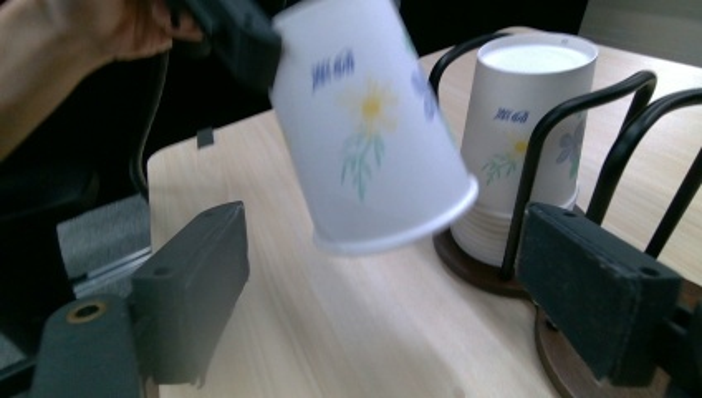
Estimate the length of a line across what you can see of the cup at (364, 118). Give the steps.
True size ≈ 5.3 cm
Edge pixels: (286, 144), (433, 97)
Size in the image = √((433 - 286)² + (144 - 97)²) = 154 px
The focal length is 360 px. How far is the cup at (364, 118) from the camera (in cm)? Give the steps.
Distance = focal length × true size / size in the image = 360 × 5.3 / 154 = 12.4 cm
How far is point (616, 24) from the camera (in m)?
1.186
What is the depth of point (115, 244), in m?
1.349
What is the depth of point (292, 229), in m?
0.302
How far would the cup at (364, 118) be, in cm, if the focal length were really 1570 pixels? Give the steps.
Distance = focal length × true size / size in the image = 1570 × 5.3 / 154 = 54.0 cm
